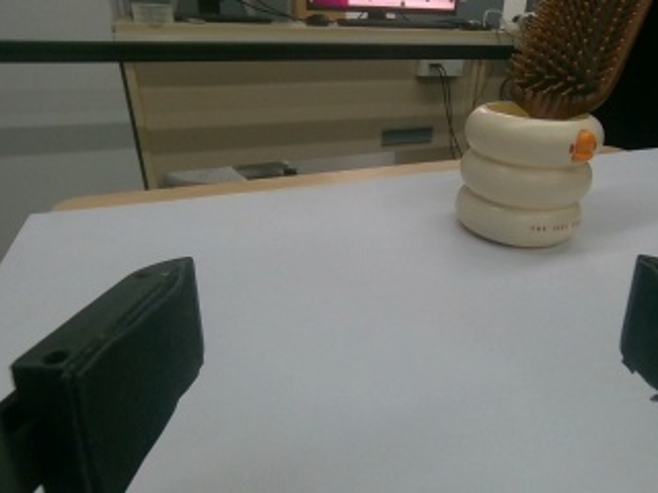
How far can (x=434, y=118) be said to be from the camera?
1646mm

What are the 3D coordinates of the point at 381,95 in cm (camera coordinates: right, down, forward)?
(18.5, -52.7, 154.7)

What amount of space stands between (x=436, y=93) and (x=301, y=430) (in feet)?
5.245

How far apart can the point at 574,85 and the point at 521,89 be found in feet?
0.133

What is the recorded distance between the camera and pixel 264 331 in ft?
0.834

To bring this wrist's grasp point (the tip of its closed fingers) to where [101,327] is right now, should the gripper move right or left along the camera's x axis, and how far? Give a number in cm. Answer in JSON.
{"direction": "left", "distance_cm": 5.1}

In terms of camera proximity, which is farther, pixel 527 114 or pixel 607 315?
pixel 527 114

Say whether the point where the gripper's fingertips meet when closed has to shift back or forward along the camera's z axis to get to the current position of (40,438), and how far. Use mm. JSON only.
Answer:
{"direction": "back", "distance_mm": 52}

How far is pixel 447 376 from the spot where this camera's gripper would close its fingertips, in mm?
129

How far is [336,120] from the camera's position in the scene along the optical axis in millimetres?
1534

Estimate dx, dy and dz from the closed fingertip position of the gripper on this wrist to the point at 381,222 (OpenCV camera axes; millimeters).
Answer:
(28, -28, 274)

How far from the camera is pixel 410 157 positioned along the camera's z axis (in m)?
1.695

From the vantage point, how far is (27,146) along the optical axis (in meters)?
1.229

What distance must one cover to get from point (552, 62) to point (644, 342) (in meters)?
0.309

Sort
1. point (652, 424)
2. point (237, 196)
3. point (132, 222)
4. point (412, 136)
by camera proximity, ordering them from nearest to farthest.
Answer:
point (652, 424)
point (132, 222)
point (237, 196)
point (412, 136)

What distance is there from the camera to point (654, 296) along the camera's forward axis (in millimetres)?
77

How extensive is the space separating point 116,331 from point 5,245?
151.5cm

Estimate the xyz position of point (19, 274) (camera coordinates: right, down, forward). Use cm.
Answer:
(-20.5, 1.8, 31.1)

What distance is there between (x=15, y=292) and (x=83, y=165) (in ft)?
3.761

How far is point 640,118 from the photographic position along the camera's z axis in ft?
3.703

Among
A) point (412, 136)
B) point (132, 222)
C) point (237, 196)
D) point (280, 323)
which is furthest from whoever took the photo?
point (412, 136)

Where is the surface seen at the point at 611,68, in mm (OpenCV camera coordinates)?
(209, -132, 313)

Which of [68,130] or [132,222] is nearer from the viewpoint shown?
[132,222]

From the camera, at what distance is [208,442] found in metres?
0.190

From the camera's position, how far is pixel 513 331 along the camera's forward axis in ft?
0.823

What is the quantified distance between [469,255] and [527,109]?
0.413 feet

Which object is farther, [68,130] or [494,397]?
[68,130]
